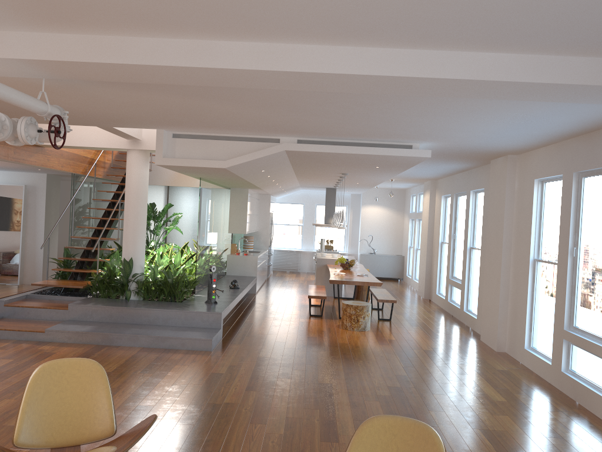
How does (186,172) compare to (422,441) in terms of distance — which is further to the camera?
(186,172)

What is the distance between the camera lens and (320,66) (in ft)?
10.9

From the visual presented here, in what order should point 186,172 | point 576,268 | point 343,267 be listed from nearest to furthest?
point 576,268, point 186,172, point 343,267

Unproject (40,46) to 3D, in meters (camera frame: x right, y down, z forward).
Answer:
(-1.67, -1.15, 3.35)

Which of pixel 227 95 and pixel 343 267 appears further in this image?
pixel 343 267

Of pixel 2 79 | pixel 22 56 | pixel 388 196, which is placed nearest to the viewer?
pixel 22 56

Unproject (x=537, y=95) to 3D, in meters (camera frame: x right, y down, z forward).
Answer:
(1.63, -0.90, 3.59)

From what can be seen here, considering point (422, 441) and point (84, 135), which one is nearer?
point (422, 441)

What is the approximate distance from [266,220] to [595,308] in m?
9.55

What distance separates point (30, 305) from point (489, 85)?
6.52 metres

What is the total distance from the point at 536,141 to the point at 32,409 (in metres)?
5.53

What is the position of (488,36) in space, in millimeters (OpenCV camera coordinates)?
(1079, -1089, 2995)

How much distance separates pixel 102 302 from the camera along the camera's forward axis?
289 inches

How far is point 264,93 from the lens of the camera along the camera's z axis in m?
4.29

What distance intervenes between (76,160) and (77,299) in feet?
8.93

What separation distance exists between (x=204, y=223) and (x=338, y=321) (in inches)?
110

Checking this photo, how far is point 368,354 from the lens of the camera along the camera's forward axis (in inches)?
263

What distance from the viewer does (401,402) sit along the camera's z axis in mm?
4943

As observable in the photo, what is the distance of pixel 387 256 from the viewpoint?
15.4 m

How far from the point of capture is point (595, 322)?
5.11m

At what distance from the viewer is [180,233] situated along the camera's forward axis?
12042mm

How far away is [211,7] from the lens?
279cm

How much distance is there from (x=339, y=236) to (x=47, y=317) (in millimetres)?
10534
